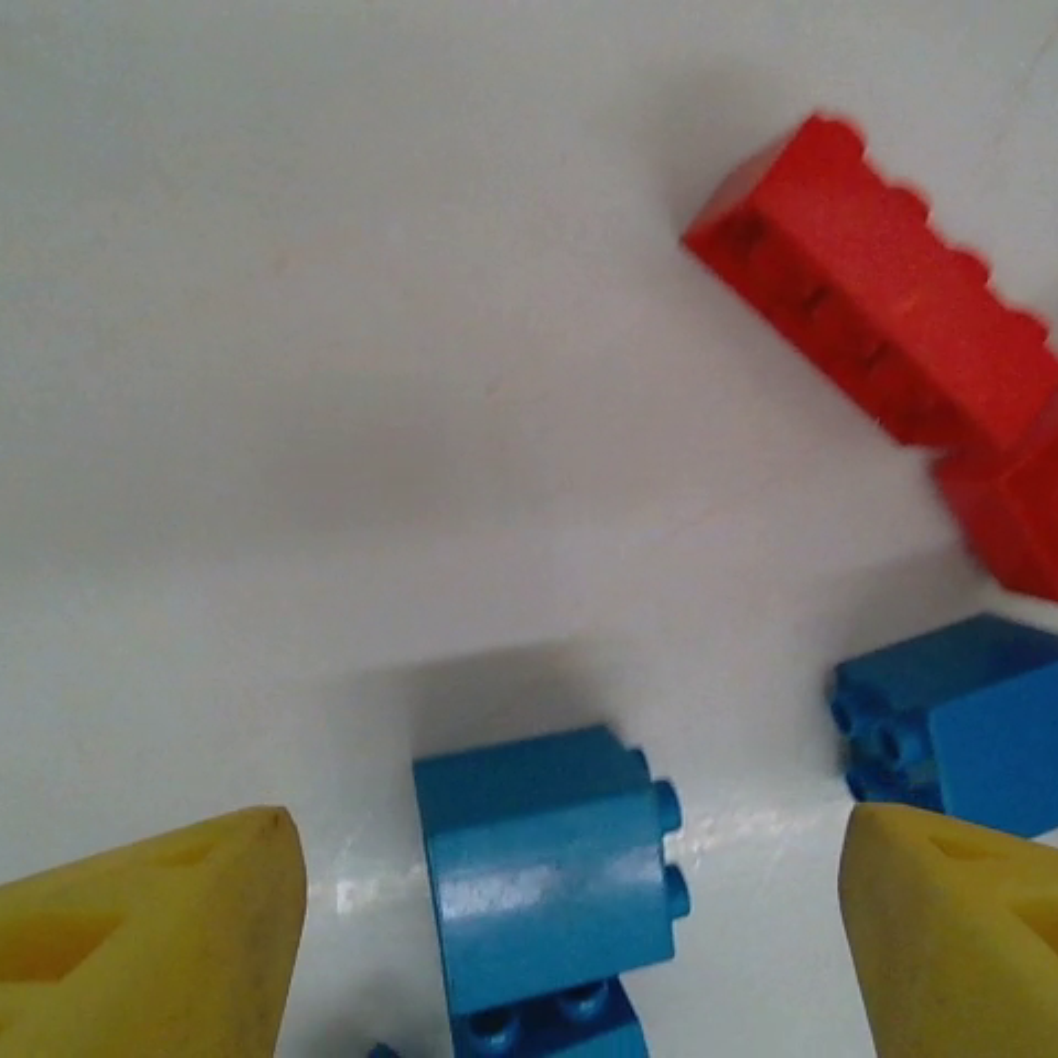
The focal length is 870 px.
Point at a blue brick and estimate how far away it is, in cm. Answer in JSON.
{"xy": [583, 1023], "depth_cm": 14.5}
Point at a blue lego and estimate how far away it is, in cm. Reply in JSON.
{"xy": [979, 721], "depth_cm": 15.3}
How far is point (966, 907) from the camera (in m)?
0.067
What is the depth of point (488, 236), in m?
0.156
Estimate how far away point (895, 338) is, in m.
0.141
